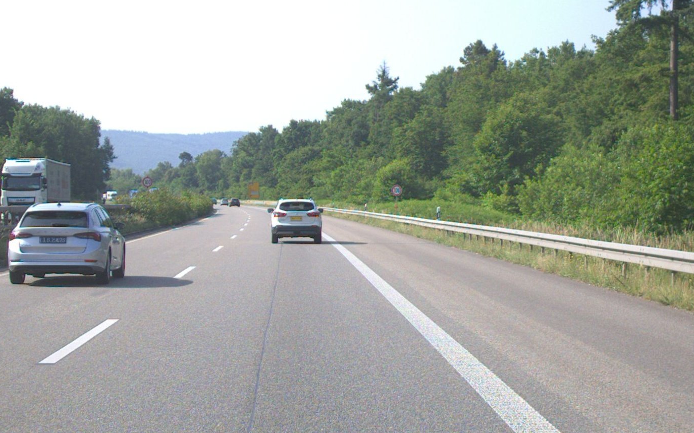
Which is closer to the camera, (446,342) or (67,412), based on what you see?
(67,412)

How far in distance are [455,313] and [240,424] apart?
12.3 metres

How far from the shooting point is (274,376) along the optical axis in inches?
596

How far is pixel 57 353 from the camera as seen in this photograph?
1733 cm

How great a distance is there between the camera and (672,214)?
51.9 metres

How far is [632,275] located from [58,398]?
1850 centimetres

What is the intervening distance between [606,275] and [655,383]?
17.7 metres

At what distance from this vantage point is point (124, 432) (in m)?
11.4

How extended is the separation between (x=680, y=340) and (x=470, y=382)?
5.36 meters

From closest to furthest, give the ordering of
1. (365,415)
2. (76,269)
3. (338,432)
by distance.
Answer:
(338,432) < (365,415) < (76,269)

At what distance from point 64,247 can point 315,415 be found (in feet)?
54.6

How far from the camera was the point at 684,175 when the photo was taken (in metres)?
51.9

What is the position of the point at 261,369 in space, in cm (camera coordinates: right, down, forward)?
(-78, 138, 1568)

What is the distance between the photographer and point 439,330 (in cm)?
2067

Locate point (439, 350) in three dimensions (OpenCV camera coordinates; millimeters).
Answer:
(954, 1377, 17898)

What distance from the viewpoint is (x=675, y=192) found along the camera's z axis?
52062 mm

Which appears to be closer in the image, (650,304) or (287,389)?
(287,389)

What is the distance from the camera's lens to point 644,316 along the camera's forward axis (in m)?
23.6

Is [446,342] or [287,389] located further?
[446,342]

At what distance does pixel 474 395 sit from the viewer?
1379 cm

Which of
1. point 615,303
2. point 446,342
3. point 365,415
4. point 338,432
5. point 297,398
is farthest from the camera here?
point 615,303

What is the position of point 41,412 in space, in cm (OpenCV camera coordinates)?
(-223, 142, 1255)

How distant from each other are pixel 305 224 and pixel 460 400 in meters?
46.4
